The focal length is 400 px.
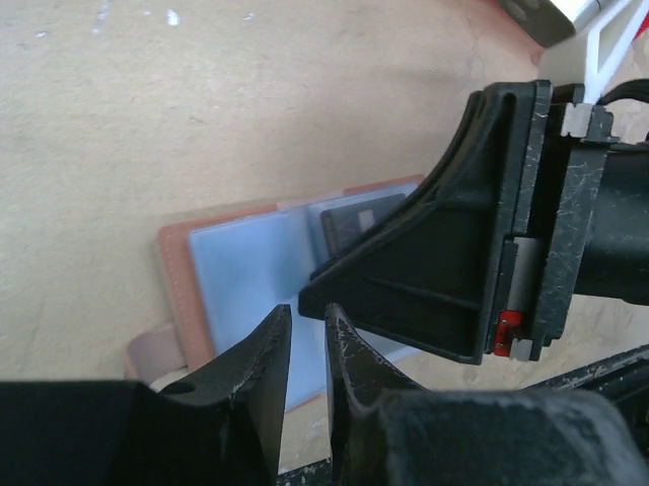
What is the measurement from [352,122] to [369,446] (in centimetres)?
20.5

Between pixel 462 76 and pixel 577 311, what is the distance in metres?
0.21

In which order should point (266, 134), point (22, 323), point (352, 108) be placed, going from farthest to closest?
point (352, 108), point (266, 134), point (22, 323)

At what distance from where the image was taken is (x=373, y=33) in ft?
0.75

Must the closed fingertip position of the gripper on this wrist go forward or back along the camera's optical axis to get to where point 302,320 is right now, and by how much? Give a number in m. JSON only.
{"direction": "forward", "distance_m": 0.061}

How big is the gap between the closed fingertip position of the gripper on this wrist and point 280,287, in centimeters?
5.6

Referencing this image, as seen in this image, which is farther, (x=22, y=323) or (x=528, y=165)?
(x=22, y=323)

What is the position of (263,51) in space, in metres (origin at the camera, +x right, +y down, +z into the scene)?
(-0.034, -0.100, 0.199)

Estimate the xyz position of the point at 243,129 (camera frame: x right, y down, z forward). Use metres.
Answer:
(-0.043, -0.058, 0.196)

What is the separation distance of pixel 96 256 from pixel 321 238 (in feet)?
0.34

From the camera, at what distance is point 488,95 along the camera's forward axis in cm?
12.5

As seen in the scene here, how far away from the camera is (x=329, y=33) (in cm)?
21.6

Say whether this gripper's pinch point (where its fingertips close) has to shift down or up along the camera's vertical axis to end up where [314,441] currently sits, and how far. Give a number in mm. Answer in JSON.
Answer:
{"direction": "down", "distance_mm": 83}

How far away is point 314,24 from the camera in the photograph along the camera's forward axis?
0.21 meters

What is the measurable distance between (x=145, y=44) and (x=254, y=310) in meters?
0.13

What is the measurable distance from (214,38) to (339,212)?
0.10m

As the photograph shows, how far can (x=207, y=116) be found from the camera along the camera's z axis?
18.8 cm

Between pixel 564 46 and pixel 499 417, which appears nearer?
pixel 499 417

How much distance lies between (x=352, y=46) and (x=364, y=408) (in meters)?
0.23

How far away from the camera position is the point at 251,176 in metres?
0.20

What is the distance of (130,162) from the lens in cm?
17.3

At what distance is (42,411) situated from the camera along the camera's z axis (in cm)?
3.1

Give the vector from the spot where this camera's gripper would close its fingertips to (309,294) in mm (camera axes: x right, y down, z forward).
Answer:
(-1, -4, 27)

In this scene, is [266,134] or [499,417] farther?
[266,134]

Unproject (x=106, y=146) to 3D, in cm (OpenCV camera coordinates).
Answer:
(-9.6, -4.3, 16.9)

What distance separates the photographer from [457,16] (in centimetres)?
25.9

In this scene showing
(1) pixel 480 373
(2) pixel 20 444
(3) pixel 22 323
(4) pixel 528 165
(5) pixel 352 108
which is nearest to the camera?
(2) pixel 20 444
